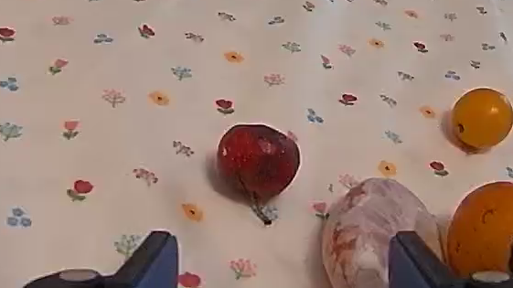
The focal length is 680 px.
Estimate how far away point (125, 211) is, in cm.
19.4
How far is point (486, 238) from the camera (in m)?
0.197
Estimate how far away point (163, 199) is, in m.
0.201
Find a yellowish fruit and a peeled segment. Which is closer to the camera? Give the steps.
Yellowish fruit: pixel (484, 112), depth ~ 27.0 cm
Peeled segment: pixel (362, 223), depth ~ 19.2 cm
Depths: 19.2 < 27.0
Answer: peeled segment
